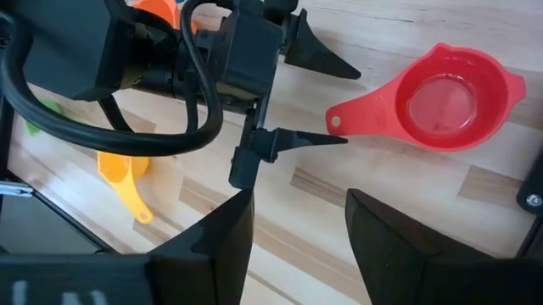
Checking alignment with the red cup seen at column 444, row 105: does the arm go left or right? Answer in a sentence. Horizontally, the red cup seen at column 444, row 105 is offset from the gripper to the right.
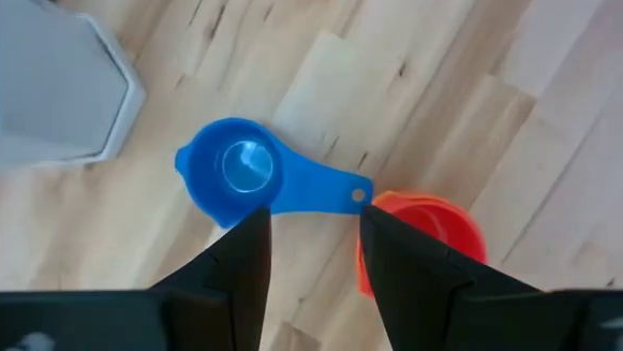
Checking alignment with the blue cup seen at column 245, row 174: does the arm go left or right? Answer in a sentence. Horizontally, the blue cup seen at column 245, row 174 is offset from the gripper to the left.
